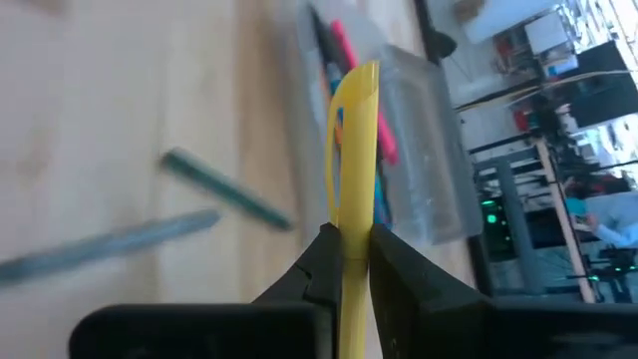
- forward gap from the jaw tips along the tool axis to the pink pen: 17.8 cm
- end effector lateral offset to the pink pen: right: 4.5 cm
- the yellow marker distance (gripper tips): 4.5 cm
